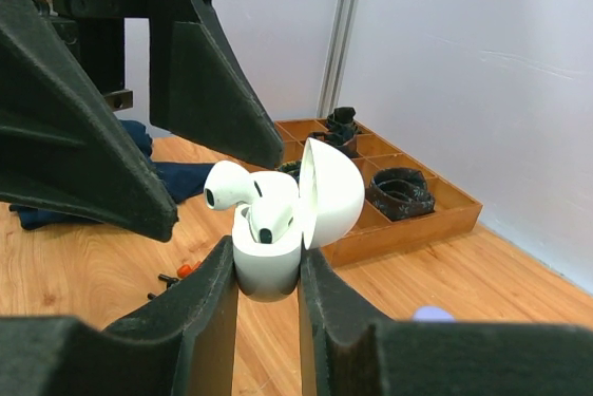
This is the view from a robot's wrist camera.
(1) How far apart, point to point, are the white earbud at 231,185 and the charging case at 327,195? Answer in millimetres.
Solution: 31 mm
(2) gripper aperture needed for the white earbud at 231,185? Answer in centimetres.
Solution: 1.6 cm
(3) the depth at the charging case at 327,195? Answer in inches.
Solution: 4.4 in
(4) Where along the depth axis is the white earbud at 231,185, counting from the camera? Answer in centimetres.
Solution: 12.6 cm
